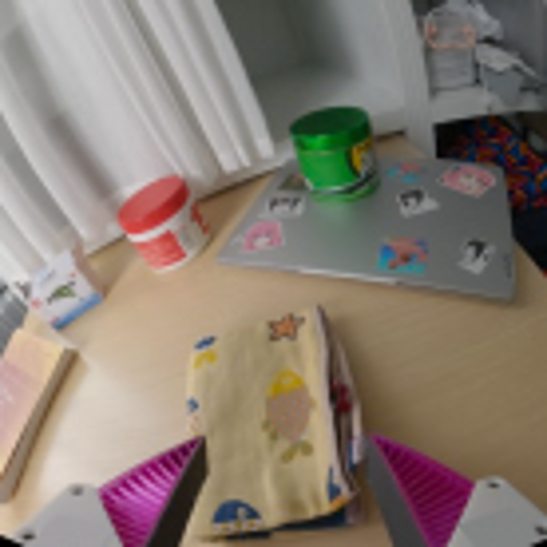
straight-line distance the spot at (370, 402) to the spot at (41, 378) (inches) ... 14.8
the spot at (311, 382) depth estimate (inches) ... 9.7
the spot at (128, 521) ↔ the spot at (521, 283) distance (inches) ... 13.1
